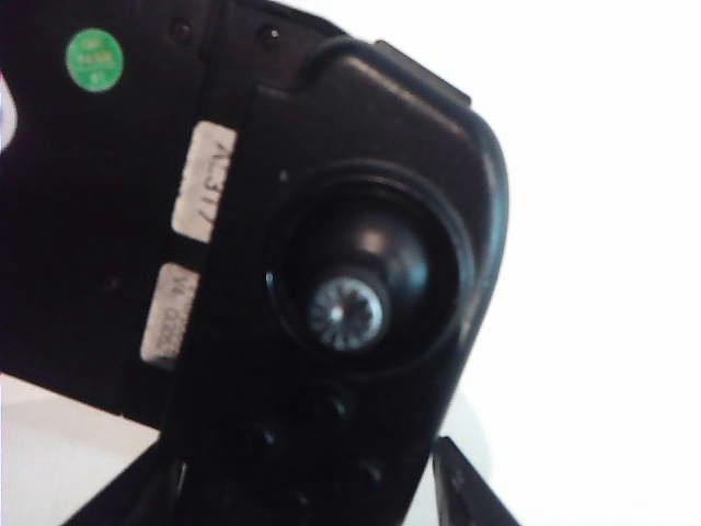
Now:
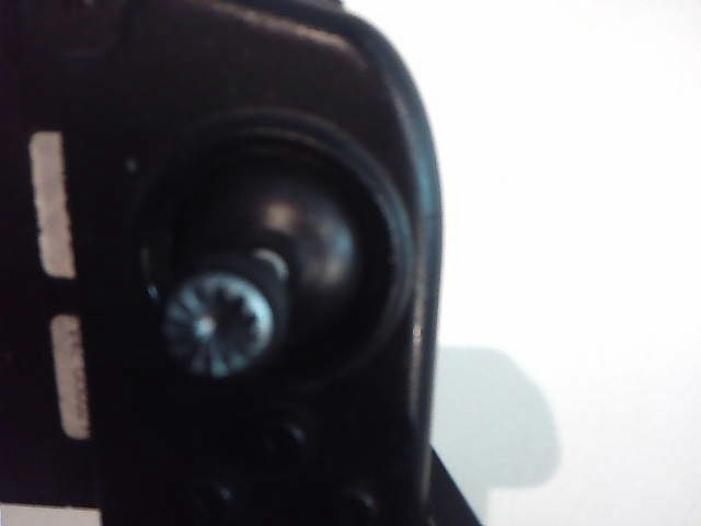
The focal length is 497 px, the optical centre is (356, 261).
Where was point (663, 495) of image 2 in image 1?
out of view
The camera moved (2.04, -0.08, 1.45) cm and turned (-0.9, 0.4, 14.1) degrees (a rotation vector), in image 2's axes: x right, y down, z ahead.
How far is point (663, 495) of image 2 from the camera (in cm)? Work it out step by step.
Same point in image 1: out of view, so can't triangulate
Estimated depth ~ 11.8 cm
